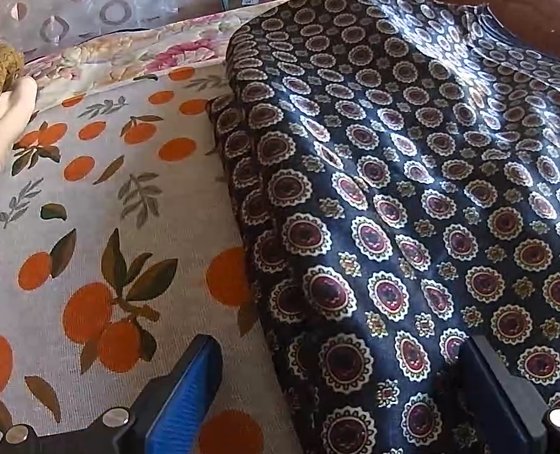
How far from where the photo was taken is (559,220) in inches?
5.09

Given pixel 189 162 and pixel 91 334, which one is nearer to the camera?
pixel 91 334

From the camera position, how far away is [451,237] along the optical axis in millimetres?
140

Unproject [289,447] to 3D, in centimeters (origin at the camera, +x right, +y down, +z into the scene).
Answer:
(0.1, 7.0, 10.7)

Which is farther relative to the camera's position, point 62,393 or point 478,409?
point 62,393

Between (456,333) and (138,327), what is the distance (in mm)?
116

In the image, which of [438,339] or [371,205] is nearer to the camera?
[438,339]

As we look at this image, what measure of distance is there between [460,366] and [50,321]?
0.517ft

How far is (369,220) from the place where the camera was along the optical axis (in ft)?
0.436

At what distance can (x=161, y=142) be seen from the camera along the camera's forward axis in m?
0.211

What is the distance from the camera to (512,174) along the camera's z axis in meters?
0.147

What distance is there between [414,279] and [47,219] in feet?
0.590

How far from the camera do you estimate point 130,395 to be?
0.118 metres

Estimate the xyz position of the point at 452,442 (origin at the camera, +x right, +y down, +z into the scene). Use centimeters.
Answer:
(4.9, 6.4, 9.1)

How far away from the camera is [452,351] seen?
108mm

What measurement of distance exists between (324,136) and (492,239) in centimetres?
8.4

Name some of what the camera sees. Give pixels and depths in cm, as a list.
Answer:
- shopping bag (447,216): 14.5 cm
- bed (116,265): 15.5 cm

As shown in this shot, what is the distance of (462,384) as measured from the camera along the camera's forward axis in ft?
0.320
